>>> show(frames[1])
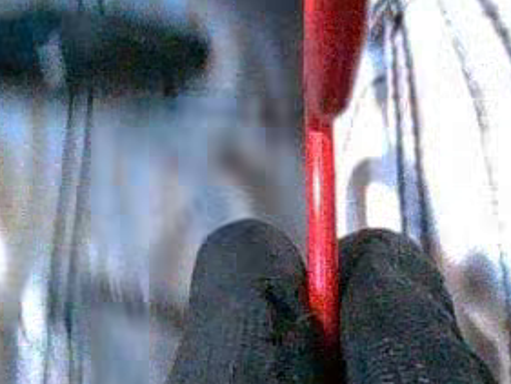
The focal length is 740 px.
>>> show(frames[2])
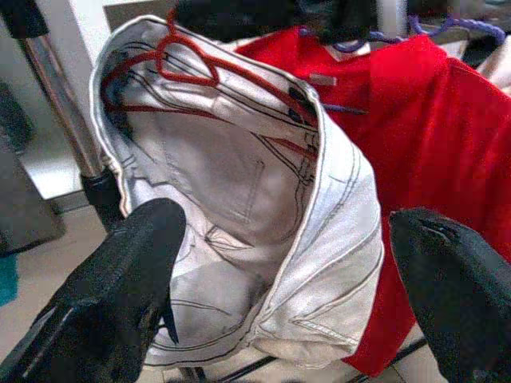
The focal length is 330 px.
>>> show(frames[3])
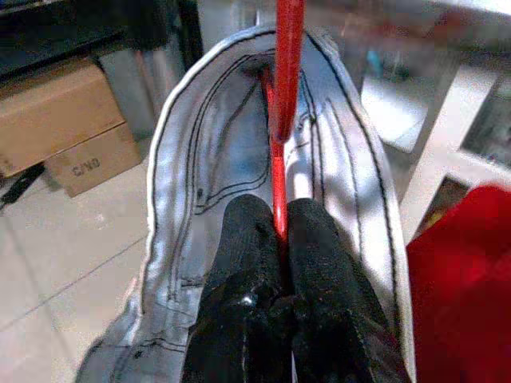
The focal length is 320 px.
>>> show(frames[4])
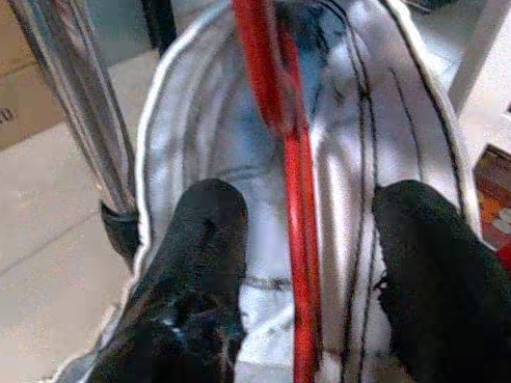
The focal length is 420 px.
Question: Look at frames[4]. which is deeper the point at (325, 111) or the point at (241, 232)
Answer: point at (325, 111)

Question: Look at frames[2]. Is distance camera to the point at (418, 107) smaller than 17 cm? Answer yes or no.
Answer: no

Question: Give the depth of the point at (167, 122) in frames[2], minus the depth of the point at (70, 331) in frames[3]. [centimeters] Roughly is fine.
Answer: -52

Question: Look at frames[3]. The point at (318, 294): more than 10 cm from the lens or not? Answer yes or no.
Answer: no

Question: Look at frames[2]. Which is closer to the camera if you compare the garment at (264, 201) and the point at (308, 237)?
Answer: point at (308, 237)

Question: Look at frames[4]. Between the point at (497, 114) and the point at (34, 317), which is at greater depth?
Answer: point at (34, 317)

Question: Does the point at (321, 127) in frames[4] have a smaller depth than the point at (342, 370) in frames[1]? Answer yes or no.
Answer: no

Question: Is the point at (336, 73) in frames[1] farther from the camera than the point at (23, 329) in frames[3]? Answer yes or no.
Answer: no

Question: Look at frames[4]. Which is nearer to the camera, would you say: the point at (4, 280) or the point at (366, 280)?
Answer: point at (366, 280)

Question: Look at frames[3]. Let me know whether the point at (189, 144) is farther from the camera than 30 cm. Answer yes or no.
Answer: no

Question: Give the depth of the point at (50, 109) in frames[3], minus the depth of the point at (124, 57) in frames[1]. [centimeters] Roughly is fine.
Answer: 80

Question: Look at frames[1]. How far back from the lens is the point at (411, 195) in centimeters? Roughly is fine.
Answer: 12

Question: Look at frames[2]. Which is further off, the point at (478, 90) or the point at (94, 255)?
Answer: point at (478, 90)

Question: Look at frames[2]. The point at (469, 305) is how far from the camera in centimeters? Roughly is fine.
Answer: 7

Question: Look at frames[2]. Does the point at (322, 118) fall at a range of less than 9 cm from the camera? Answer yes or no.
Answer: no

